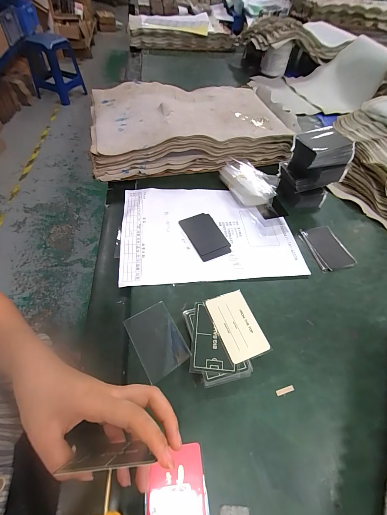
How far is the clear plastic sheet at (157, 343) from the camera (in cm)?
30.9
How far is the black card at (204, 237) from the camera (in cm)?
42.2
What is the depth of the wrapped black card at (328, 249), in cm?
42.4
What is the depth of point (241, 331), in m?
0.311
